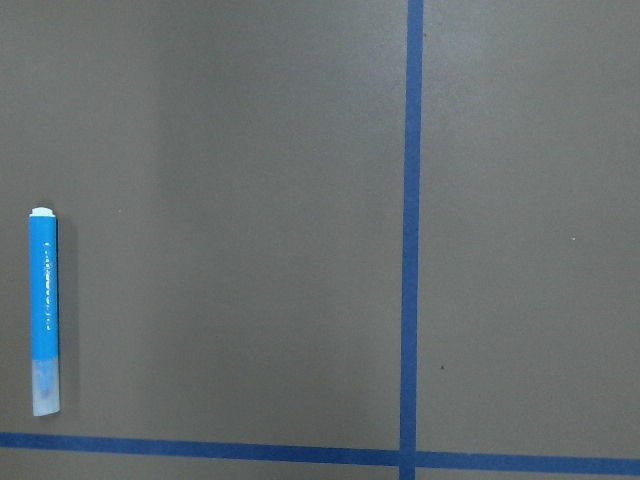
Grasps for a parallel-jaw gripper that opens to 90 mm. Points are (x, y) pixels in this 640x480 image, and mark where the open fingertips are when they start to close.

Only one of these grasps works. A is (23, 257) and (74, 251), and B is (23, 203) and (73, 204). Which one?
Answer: A

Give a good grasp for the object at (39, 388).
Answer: [[24, 310], [75, 308]]

